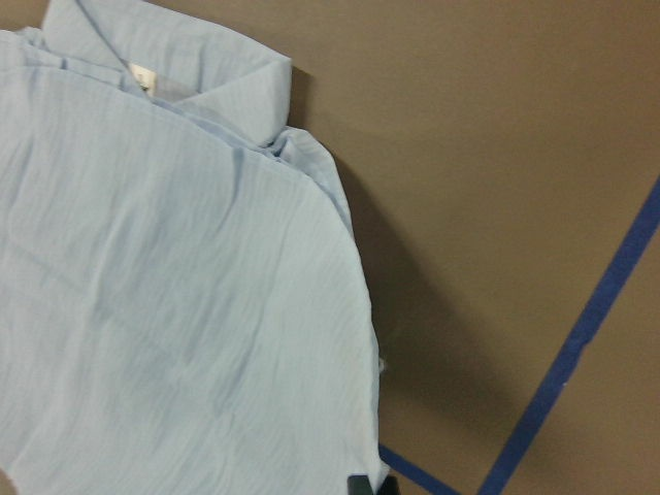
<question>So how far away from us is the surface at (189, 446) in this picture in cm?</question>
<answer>32.6 centimeters.</answer>
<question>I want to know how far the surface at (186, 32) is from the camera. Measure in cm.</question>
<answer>30.4 centimeters.</answer>
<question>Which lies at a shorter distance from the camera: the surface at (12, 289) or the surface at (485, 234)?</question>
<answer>The surface at (485, 234).</answer>
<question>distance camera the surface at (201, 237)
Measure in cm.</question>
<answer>31.2 centimeters.</answer>
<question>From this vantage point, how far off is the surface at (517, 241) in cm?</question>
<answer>24.1 centimeters.</answer>
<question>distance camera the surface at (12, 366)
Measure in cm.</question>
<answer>39.7 centimeters.</answer>
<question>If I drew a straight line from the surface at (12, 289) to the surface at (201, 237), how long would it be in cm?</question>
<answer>19.6 centimeters.</answer>
